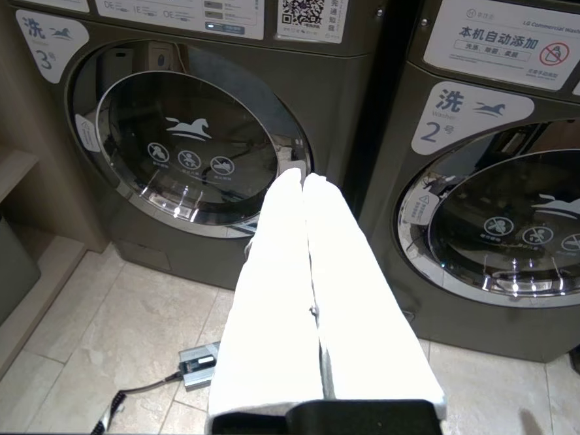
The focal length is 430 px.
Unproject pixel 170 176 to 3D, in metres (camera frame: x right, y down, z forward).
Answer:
(-0.280, -0.096, 0.990)

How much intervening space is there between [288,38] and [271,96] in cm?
11.8

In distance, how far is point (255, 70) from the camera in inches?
28.13

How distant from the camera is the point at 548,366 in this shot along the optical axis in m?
1.296

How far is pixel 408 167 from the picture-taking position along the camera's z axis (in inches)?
31.78

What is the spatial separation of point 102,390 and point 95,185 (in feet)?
1.833

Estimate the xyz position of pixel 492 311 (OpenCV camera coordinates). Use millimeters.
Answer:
(506, 236, 1113)

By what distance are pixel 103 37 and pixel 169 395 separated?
35.77 inches

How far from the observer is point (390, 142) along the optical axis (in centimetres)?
79.4

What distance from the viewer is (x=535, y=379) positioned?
4.160 feet

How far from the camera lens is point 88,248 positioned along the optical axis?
4.550 ft

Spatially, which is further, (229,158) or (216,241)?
(216,241)

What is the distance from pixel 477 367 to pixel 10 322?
1357 mm

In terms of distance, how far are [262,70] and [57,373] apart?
1016 mm

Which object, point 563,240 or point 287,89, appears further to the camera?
point 563,240

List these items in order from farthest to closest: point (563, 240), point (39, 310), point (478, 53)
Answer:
point (39, 310), point (563, 240), point (478, 53)

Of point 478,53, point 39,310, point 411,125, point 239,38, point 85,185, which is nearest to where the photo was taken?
point 478,53

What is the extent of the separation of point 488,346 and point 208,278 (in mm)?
838

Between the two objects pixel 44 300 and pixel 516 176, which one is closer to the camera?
pixel 516 176

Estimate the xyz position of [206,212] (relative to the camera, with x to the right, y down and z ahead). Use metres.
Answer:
(-0.208, -0.013, 1.061)

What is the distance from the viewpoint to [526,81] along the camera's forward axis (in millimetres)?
627

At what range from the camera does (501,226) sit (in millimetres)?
882

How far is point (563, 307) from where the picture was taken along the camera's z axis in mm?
1036
